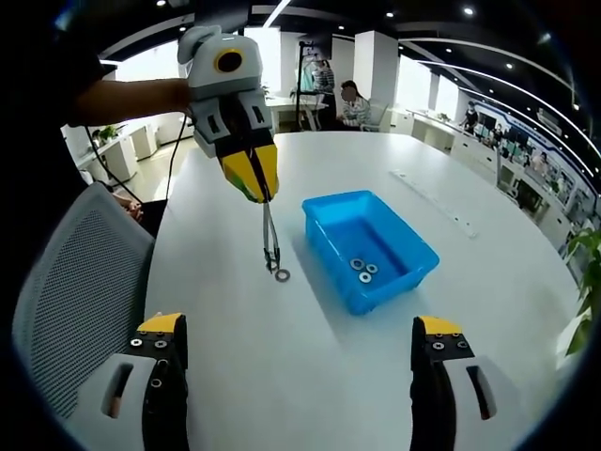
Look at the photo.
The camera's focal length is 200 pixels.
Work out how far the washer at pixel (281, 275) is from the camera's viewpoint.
24.4 centimetres
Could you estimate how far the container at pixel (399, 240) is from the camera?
25.8 centimetres
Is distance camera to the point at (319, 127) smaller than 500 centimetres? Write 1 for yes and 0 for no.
1
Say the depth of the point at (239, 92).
16.5 centimetres
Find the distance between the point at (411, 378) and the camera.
13.8 centimetres
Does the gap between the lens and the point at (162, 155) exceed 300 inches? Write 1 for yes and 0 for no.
0
